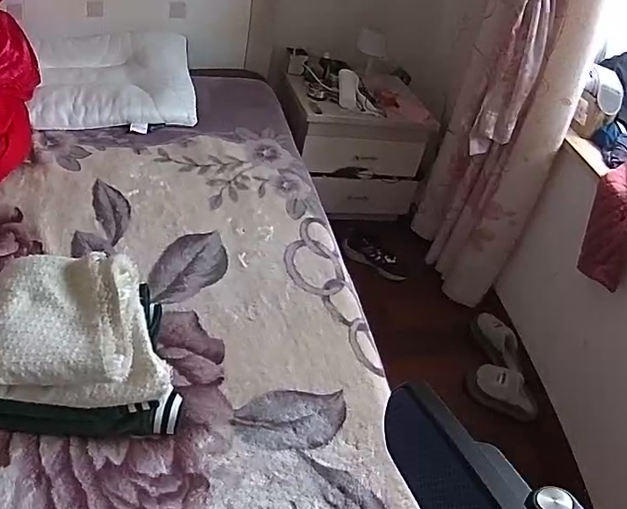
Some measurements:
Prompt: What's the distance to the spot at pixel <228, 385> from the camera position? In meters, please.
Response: about 0.77 m

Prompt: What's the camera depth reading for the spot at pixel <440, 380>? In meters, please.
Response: about 1.31 m

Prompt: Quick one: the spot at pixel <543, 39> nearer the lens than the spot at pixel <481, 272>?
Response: yep

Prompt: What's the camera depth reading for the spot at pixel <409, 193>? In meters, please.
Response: about 1.67 m

